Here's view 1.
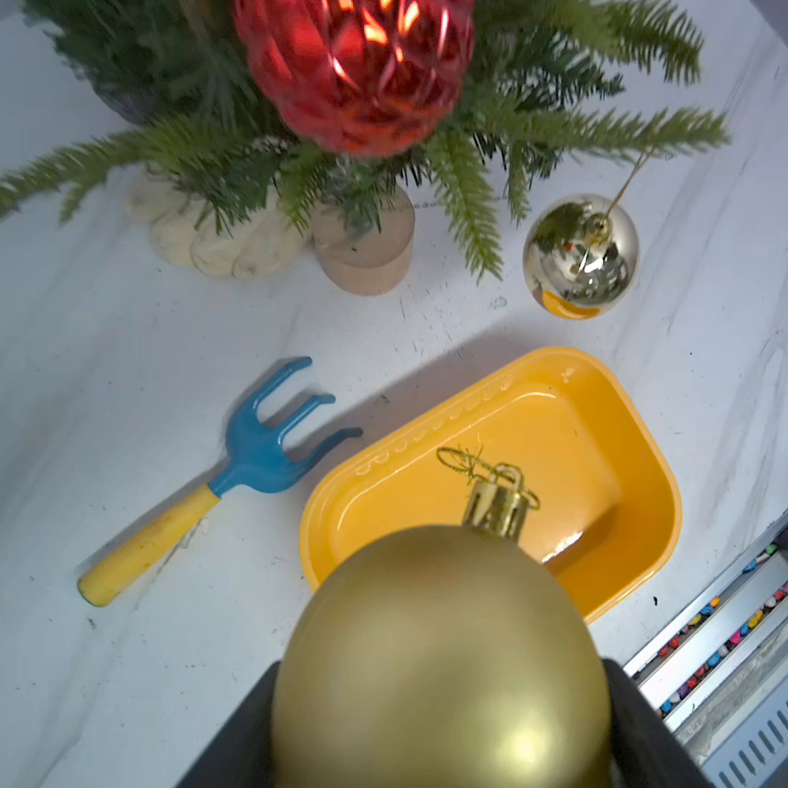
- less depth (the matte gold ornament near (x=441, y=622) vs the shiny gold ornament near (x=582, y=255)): the matte gold ornament
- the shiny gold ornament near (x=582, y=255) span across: 2 inches
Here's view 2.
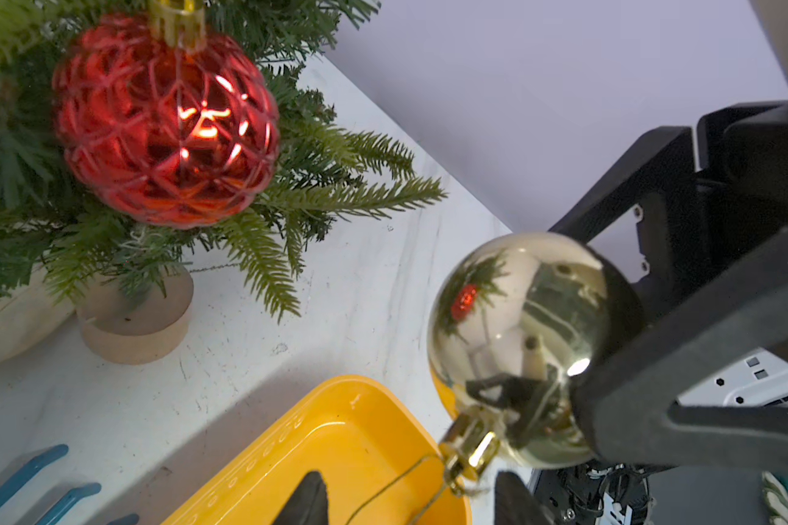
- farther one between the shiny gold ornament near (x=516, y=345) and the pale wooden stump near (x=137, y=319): the pale wooden stump
